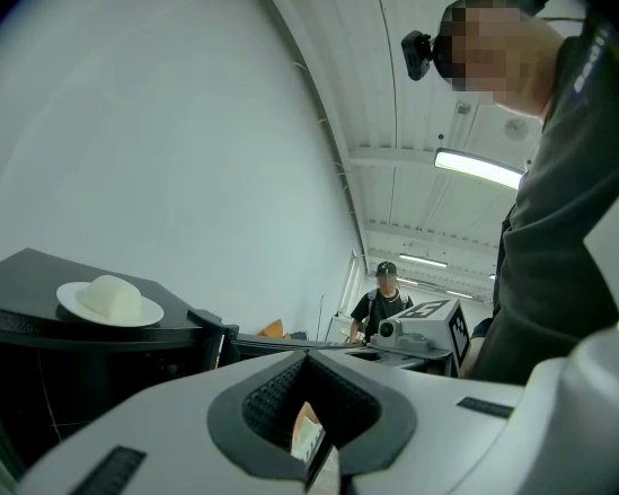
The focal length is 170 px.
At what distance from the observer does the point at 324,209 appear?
1888 millimetres

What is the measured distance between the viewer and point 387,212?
117.34 inches

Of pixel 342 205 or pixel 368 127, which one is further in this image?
pixel 342 205

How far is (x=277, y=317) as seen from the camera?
1.33 meters

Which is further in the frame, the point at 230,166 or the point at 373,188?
the point at 373,188

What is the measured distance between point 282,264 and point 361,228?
250.4 cm

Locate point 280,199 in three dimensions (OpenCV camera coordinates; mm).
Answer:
(-204, -343, 1175)

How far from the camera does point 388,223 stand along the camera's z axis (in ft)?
10.82

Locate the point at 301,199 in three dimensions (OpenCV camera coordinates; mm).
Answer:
(-66, -416, 1439)

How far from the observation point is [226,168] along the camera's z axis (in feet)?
2.45

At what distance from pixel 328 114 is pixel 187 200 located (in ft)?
4.85

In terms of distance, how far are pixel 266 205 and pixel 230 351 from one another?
0.95 metres

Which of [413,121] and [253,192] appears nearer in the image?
[253,192]

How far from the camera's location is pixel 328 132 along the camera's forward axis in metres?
1.72

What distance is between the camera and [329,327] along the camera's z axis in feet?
9.77

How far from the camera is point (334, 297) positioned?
281.1 centimetres

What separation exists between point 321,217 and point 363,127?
3.533 ft
